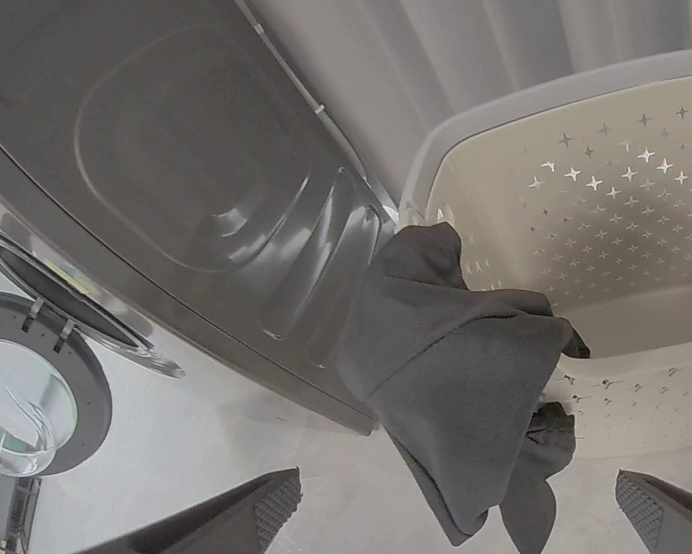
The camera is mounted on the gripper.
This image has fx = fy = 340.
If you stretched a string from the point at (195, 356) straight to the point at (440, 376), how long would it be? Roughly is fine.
13 inches
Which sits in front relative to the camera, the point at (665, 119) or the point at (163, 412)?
the point at (665, 119)
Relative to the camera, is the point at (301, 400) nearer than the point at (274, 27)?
yes
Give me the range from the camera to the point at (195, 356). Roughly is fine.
15 inches
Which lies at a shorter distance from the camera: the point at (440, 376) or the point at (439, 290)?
the point at (440, 376)
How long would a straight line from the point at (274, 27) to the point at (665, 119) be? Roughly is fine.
23 inches
